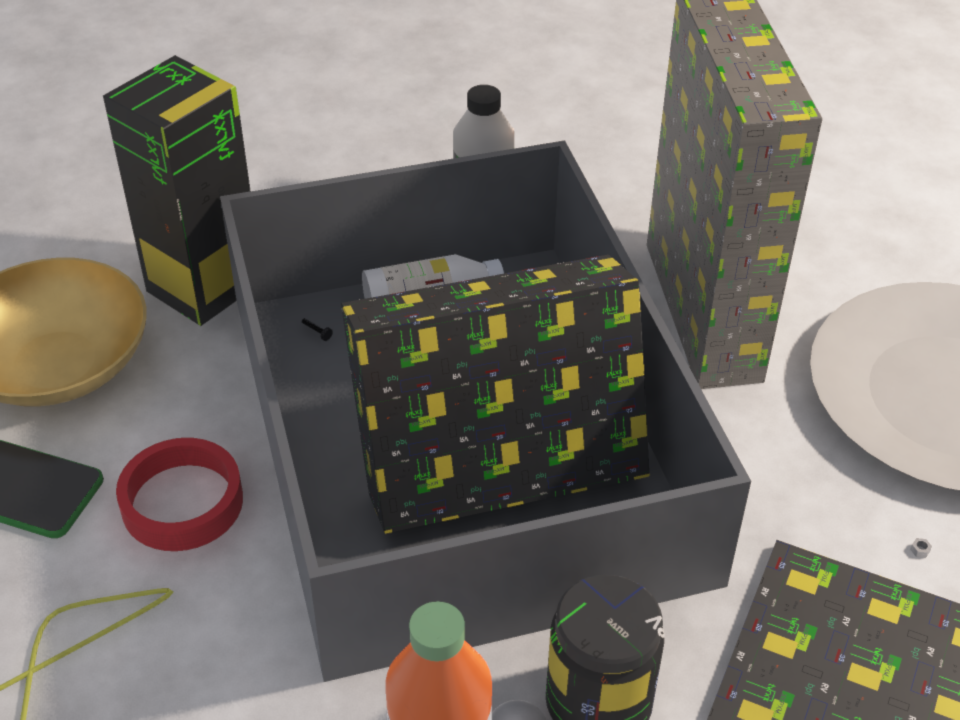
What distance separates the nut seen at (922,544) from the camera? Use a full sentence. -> The z-distance from the camera to the nut seen at (922,544) is 102.6cm.
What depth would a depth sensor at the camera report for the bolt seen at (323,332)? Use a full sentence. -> Seen from the camera, the bolt seen at (323,332) lies at a depth of 116.9cm.
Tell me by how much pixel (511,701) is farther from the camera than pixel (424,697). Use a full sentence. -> How much farther pixel (511,701) is than pixel (424,697) from the camera: 13.3cm.
